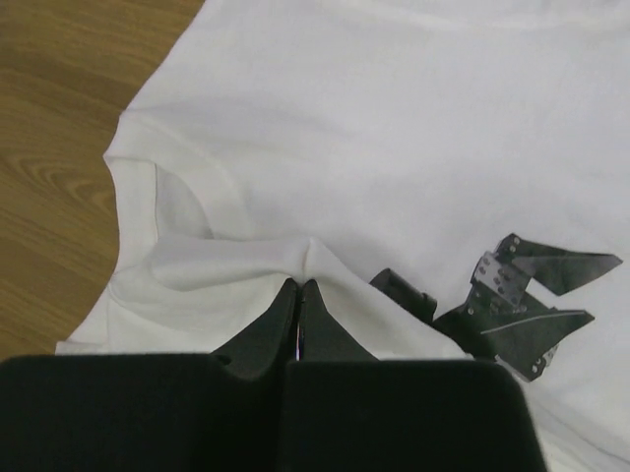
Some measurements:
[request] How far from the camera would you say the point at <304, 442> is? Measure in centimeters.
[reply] roughly 3.0 centimeters
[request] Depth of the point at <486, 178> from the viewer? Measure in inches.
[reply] roughly 7.9 inches
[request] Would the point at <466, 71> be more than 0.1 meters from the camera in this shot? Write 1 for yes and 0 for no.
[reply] 1
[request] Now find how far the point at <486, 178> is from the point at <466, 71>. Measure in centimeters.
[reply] roughly 5.7 centimeters
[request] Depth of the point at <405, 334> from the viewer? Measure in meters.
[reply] roughly 0.167 meters
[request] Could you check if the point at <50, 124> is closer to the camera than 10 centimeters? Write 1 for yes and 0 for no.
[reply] 0
